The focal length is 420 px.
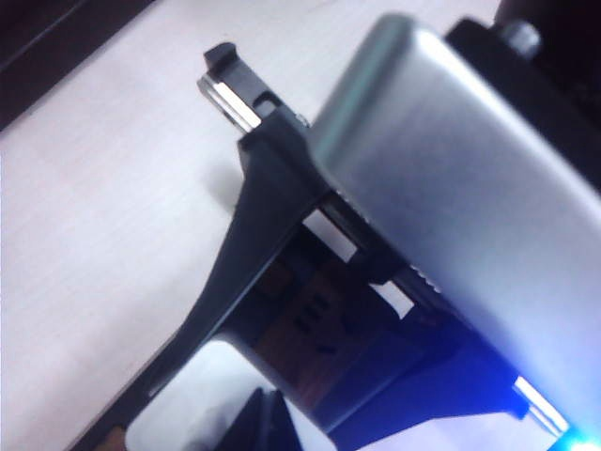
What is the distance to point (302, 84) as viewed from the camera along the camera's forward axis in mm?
205

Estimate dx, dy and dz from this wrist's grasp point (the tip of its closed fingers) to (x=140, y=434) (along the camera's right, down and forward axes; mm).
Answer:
(-27, 7, -3)

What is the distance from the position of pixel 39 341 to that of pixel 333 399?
122 millimetres

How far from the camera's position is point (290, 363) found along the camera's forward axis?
13.2cm

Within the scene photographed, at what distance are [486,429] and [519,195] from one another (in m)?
0.19

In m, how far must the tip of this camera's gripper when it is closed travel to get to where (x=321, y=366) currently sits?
0.04

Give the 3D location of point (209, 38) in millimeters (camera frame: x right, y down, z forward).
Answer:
(-45, -87, 197)

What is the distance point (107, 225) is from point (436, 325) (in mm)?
137

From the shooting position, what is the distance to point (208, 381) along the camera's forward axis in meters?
0.09

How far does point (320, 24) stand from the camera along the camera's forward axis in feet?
0.69

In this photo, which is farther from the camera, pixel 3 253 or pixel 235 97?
pixel 3 253

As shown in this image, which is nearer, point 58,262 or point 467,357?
point 467,357

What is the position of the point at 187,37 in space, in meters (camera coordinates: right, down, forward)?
(-0.055, -0.086, 0.195)

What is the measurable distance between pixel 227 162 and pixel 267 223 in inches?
3.55

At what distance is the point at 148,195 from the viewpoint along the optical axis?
7.28 inches

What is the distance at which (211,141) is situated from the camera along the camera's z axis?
0.19 meters

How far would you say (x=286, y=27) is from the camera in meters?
0.21

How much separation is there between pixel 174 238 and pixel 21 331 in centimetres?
6.8

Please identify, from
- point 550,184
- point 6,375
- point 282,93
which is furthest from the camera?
point 282,93

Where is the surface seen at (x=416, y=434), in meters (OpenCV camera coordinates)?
(0.051, 0.097, 0.201)

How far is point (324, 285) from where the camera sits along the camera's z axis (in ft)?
0.45

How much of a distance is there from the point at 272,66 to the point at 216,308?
0.13 metres

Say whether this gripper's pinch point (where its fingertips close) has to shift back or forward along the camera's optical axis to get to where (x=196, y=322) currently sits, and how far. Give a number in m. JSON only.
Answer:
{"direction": "forward", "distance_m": 0.020}

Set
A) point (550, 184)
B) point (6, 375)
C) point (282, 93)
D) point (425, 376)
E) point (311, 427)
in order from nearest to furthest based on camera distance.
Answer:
point (550, 184)
point (311, 427)
point (425, 376)
point (6, 375)
point (282, 93)

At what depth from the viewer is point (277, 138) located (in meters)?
0.11

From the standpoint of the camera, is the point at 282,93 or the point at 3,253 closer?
the point at 3,253

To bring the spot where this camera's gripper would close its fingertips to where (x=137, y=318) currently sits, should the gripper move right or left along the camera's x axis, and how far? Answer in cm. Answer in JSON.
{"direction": "left", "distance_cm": 6.2}
